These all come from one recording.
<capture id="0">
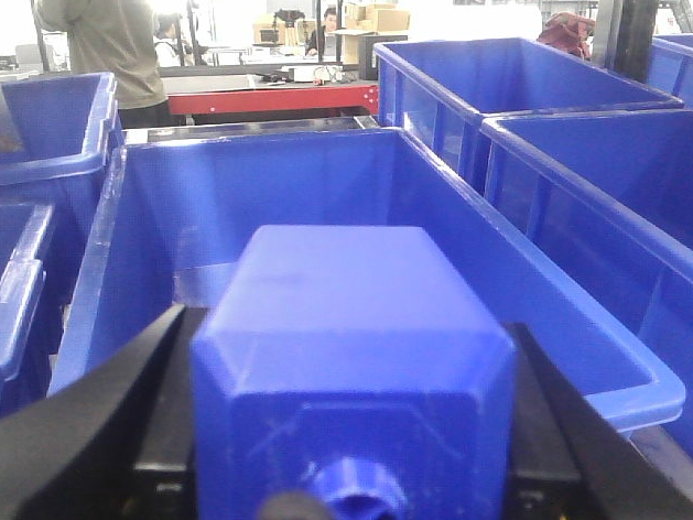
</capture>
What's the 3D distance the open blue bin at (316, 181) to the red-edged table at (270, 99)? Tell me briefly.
Roughly 96.1 cm in a straight line.
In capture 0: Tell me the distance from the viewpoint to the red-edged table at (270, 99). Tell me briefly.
Depth: 155.5 cm.
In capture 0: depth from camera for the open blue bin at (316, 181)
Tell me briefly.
Looks like 68.5 cm.
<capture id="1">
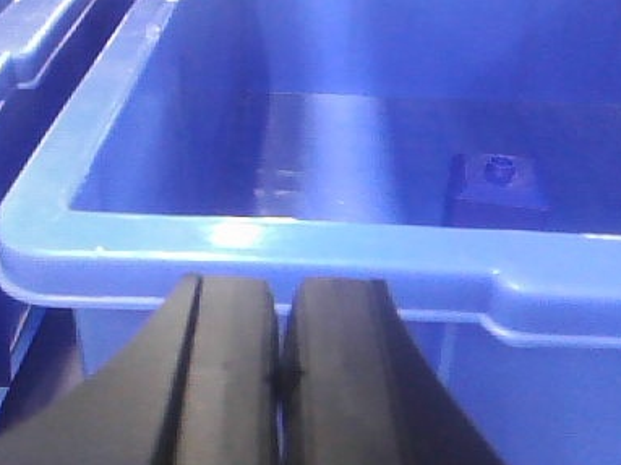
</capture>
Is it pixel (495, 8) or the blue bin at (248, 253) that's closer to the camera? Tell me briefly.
The nearer one is the blue bin at (248, 253).
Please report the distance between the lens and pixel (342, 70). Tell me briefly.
It's 63.6 cm away.
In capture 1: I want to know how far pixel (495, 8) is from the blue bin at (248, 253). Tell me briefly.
I get 48.0 cm.
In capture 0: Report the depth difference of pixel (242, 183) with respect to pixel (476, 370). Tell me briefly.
The gap is 59.0 cm.
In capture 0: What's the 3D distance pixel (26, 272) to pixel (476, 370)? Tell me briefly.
It comes to 42.4 cm.
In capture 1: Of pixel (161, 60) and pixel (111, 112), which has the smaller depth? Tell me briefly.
Going with pixel (111, 112).
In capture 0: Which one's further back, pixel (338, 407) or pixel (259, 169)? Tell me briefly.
Pixel (259, 169), I'd say.
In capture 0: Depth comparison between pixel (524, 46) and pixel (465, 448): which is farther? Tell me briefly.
I think pixel (524, 46).
